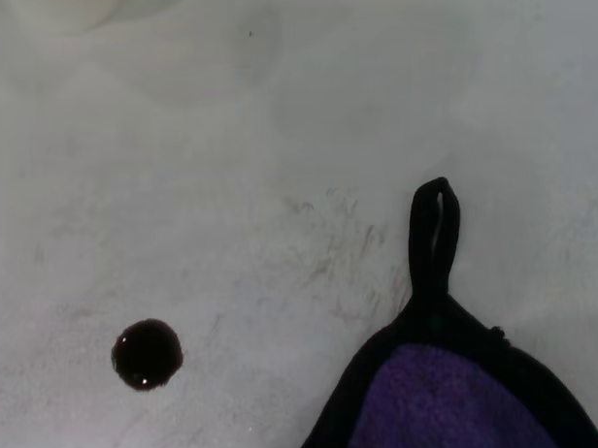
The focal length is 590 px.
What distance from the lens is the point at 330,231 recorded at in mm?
234

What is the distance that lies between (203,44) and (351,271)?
11.9cm

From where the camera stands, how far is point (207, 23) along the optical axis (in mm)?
261

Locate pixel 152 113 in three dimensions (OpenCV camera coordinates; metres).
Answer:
(-0.061, -0.046, 0.248)

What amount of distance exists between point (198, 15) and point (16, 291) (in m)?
0.140

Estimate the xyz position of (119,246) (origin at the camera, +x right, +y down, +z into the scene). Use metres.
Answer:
(-0.072, 0.009, 0.237)

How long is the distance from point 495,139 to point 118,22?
0.171 m

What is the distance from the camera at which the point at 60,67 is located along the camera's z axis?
10.08 inches

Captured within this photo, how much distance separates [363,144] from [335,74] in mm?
35

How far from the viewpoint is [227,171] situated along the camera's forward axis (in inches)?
9.54

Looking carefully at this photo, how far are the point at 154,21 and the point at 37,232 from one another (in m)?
0.104

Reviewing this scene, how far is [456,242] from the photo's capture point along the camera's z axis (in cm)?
22.9

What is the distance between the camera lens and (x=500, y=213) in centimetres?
23.3

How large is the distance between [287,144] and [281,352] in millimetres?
86

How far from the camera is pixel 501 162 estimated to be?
0.786ft

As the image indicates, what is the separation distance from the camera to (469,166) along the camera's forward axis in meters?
0.239

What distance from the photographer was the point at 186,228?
23.8cm

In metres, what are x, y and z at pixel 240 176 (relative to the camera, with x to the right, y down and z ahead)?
(-0.024, -0.020, 0.242)
